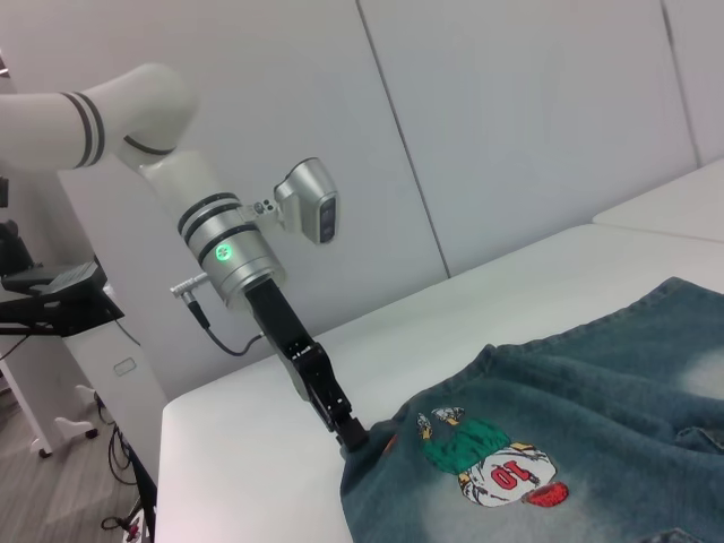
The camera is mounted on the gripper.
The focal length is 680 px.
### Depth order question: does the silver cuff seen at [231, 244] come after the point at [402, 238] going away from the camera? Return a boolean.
false

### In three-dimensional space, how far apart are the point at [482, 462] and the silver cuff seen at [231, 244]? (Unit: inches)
approximately 9.2 in

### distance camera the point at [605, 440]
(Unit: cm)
approximately 43.2 cm

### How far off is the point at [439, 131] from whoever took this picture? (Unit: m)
approximately 0.884 m

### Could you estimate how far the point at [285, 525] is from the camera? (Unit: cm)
approximately 48.0 cm

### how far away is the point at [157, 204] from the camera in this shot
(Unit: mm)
approximately 809 mm

